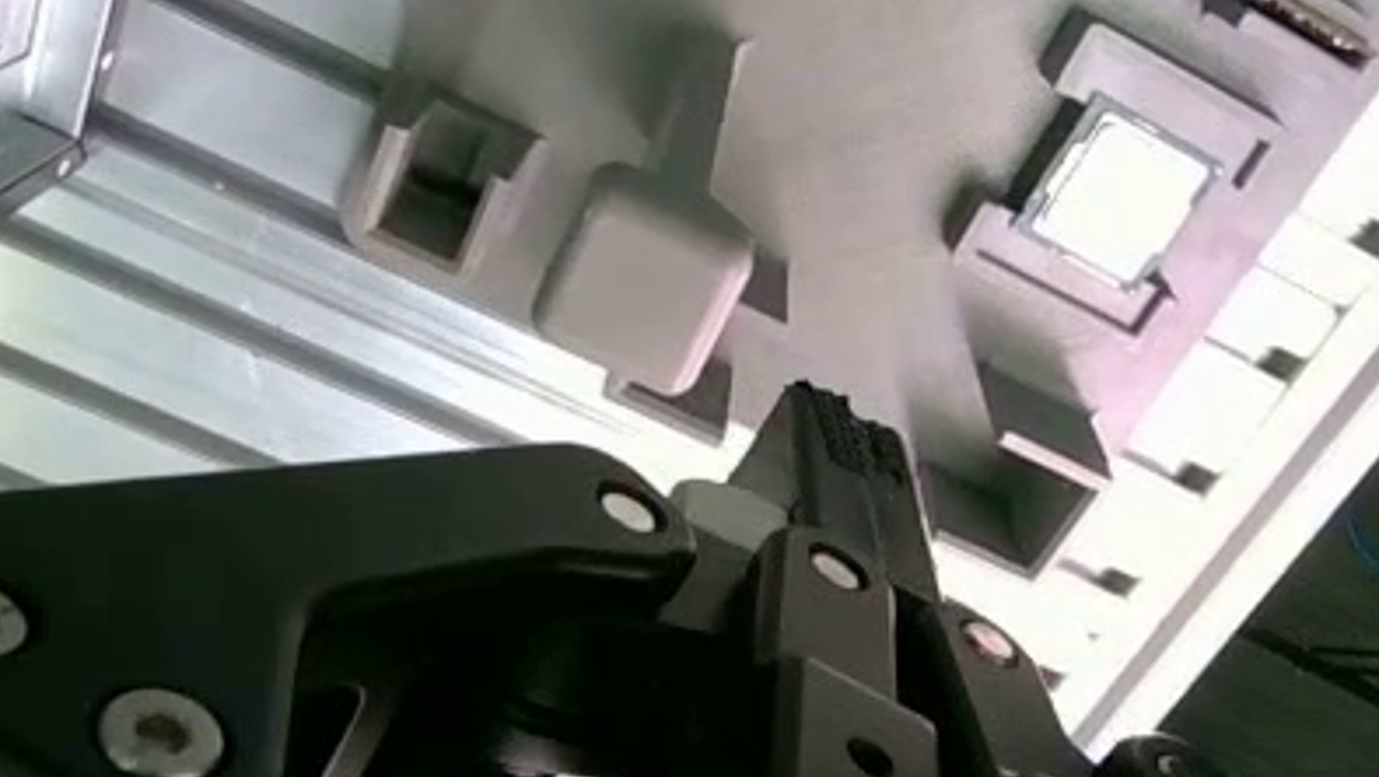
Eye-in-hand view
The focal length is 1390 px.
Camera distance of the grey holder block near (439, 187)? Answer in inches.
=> 13.5 in.
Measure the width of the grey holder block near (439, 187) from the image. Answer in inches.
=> 1.4 in.
